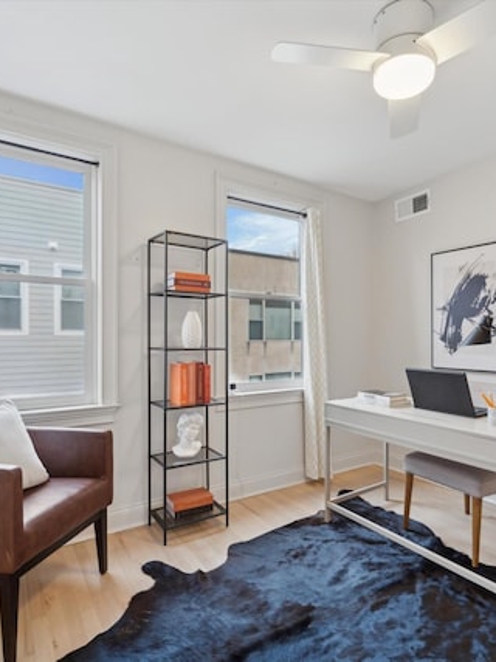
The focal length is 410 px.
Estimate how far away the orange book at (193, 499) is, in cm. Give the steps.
Edges: (166, 504), (213, 496)
Actual span ≈ 31.0 cm
Apparent span = √((213 − 166)² + (504 − 496)²) = 48 px
Distance from the camera = focal length × actual span / apparent span = 410 × 31.0 / 48 = 264.8 cm
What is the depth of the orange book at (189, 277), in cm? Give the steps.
Edges: (168, 275), (210, 278)
Actual span ≈ 27.5 cm
Apparent span = √((210 − 168)² + (278 − 275)²) = 42 px
Distance from the camera = focal length × actual span / apparent span = 410 × 27.5 / 42 = 268.5 cm
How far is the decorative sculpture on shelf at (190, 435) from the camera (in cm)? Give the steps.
Edges: (193, 412), (184, 458)
Actual span ≈ 30.8 cm
Apparent span = √((193 − 184)² + (458 − 412)²) = 47 px
Distance from the camera = focal length × actual span / apparent span = 410 × 30.8 / 47 = 268.7 cm
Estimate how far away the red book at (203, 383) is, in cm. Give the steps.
Edges: (203, 362), (205, 404)
Actual span ≈ 27.9 cm
Apparent span = √((205 − 203)² + (404 − 362)²) = 42 px
Distance from the camera = focal length × actual span / apparent span = 410 × 27.9 / 42 = 272.4 cm
